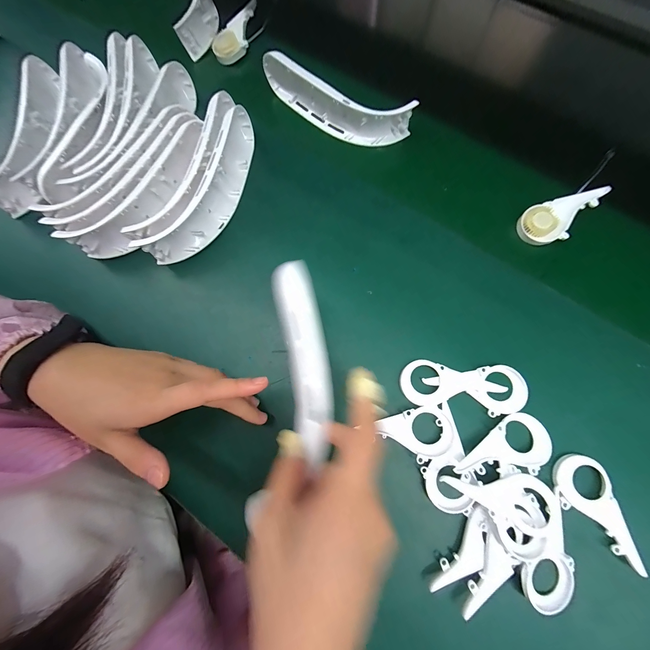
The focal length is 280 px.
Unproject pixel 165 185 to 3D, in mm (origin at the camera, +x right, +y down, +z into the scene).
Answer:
(-181, -159, 321)

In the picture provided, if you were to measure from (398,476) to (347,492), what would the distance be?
0.122m

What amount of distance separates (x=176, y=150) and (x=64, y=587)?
1.221 ft

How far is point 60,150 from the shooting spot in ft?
1.018

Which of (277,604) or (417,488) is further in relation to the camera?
(417,488)

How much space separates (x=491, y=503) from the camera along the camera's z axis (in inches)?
9.33

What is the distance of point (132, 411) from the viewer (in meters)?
0.196

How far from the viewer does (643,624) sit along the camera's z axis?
23.2 centimetres

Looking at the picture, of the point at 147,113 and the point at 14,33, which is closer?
the point at 147,113

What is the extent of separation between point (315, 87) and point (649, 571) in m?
0.567

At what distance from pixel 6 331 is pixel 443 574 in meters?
0.404

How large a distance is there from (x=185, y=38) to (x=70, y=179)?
27.3 centimetres

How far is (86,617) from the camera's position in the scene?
156 mm

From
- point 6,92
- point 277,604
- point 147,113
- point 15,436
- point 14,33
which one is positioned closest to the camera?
point 277,604

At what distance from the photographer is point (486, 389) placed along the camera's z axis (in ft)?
0.889

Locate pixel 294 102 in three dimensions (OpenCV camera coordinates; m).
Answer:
(-0.041, -0.301, 0.382)

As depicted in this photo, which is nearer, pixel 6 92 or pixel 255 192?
pixel 255 192

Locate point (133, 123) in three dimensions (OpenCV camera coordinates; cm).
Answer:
(-21.6, -22.7, 31.9)

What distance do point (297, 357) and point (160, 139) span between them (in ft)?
0.958

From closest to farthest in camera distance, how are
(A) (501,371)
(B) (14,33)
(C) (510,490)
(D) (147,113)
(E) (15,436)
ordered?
1. (E) (15,436)
2. (C) (510,490)
3. (A) (501,371)
4. (D) (147,113)
5. (B) (14,33)

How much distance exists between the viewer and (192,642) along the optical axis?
0.604 ft

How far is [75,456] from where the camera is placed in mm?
199

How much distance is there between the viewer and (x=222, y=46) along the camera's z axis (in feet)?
1.278
